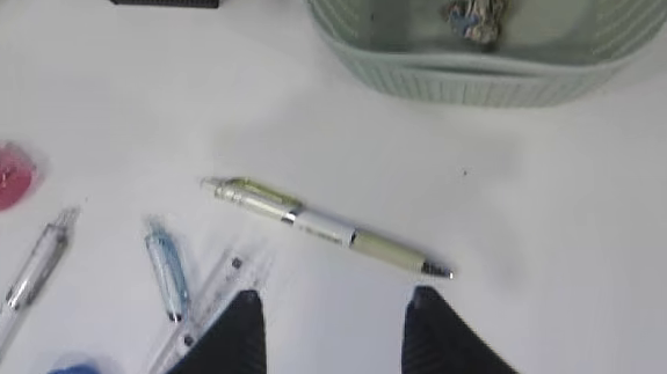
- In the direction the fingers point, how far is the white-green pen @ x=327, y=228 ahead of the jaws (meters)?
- 0.167 m ahead.
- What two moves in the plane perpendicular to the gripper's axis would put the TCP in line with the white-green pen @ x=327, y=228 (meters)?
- Shift 0.002 m right and 0.074 m down.
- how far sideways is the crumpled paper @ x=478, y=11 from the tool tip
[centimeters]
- 8.5 cm right or so.
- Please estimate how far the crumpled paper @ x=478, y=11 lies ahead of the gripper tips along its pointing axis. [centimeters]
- Something like 21.8 cm.
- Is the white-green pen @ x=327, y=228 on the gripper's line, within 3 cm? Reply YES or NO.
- NO
